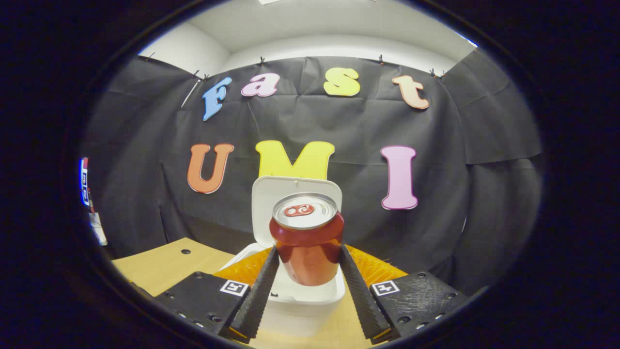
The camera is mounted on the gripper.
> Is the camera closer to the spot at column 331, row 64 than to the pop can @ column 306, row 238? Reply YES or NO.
NO
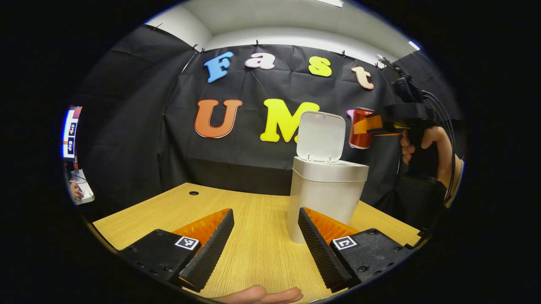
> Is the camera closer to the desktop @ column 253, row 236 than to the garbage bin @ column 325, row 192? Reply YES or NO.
NO
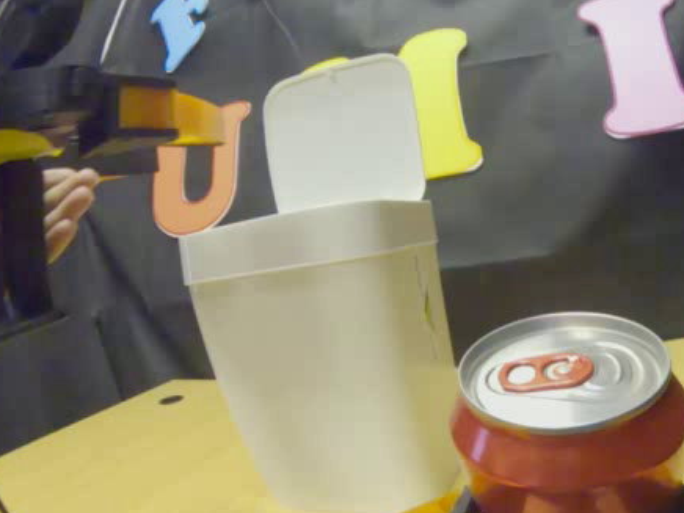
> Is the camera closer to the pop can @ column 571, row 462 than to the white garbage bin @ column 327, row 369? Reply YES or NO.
YES
